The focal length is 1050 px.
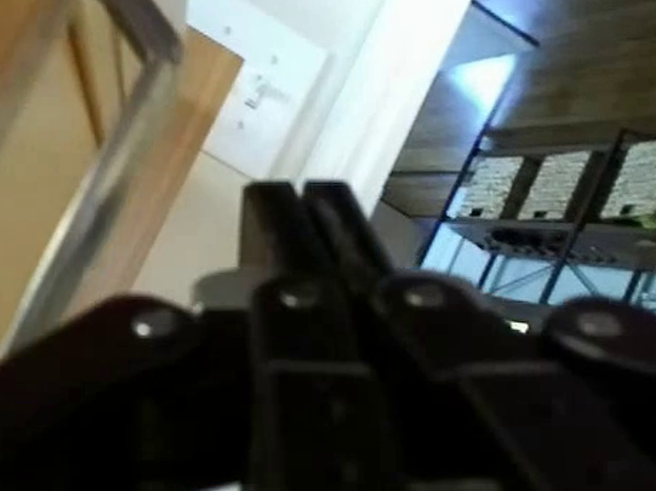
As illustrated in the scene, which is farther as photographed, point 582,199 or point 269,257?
point 582,199

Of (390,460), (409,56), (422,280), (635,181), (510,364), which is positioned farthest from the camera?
(635,181)

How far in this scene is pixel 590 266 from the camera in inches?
175.54

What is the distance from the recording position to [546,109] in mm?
4538

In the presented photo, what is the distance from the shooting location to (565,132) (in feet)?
14.933

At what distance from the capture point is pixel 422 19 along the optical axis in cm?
89.8

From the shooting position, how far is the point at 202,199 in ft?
2.695

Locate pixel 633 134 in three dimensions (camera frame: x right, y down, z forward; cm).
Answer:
(112.3, -42.8, 425.0)

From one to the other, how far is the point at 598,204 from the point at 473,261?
91.1 centimetres

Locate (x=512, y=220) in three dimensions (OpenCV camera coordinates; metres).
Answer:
(0.735, -0.111, 4.572)

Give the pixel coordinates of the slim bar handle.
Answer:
(136, 9)

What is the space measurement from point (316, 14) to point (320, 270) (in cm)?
74.6

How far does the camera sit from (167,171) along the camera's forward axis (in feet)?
1.581

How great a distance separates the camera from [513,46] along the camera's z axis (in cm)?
408.9

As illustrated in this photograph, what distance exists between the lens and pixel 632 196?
13.259 feet

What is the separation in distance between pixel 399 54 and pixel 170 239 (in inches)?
9.77

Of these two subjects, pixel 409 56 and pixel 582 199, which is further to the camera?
pixel 582 199

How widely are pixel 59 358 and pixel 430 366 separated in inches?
1.60
